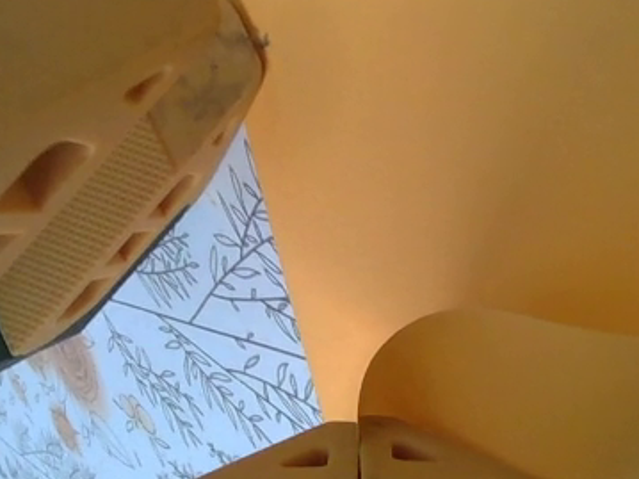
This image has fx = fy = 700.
Looking through the camera, the paper at (586, 43) is about 69 mm away.
Seen from the camera, the point at (278, 118) lies at a depth of 109 mm.
From the lens, the point at (355, 369) is about 117 mm away.
Looking through the camera, the point at (429, 155) is about 89 mm away.
In camera coordinates, the point at (488, 134) has a depth of 81 mm.
The point at (581, 291) is at a depth of 79 mm.
